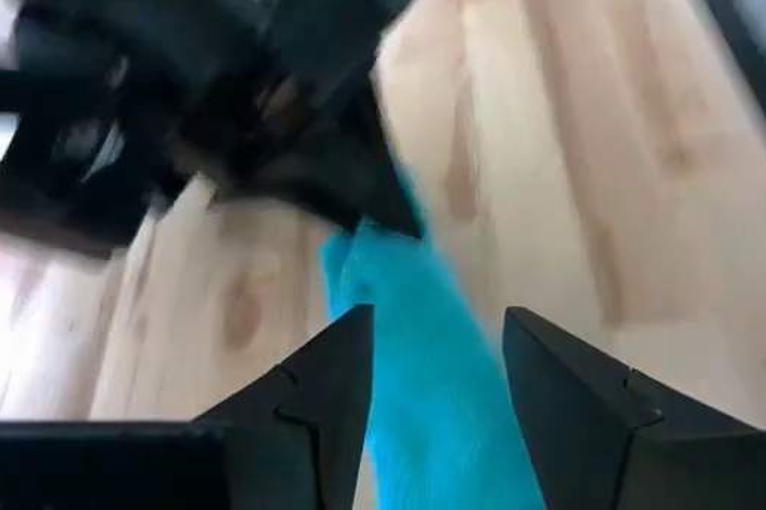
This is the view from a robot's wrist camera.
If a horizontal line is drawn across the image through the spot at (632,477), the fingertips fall above it.
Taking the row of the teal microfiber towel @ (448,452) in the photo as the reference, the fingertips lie above it.
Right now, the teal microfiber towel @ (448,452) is 9.1 cm from the gripper tips.
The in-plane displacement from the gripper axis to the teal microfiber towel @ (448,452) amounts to 0.6 cm to the right and 7.9 cm down.
